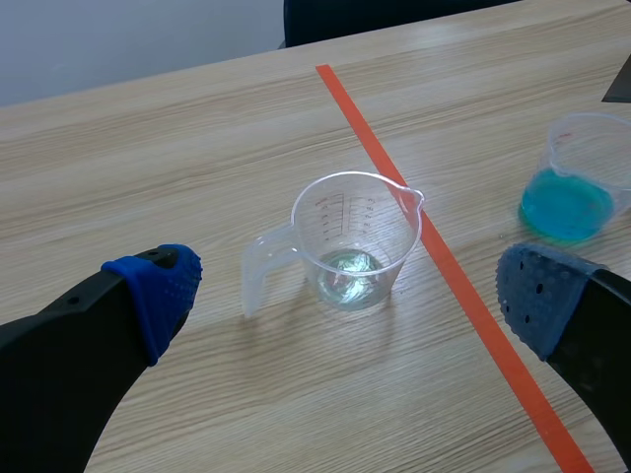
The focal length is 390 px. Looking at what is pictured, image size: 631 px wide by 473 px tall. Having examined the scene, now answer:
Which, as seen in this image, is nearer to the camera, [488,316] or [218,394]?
[218,394]

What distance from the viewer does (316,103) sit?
49.4 cm

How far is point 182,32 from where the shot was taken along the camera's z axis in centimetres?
102.9

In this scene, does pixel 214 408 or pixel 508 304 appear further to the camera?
pixel 214 408

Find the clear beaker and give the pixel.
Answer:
(355, 236)

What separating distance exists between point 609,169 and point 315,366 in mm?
331

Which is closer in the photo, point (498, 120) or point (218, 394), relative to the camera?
point (218, 394)

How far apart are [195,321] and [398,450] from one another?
0.189 m

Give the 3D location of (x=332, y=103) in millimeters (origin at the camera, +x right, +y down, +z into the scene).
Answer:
(17, -179, 493)

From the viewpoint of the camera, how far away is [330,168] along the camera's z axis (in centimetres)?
42.9

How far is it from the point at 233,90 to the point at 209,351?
35.5 centimetres

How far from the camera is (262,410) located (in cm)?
29.0

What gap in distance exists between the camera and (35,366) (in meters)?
0.063

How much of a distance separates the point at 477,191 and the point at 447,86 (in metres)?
0.187

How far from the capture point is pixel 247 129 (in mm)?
468

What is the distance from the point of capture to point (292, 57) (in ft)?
1.825

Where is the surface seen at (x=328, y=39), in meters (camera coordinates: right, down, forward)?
(0.015, -0.326, 0.614)

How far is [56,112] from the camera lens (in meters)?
0.493
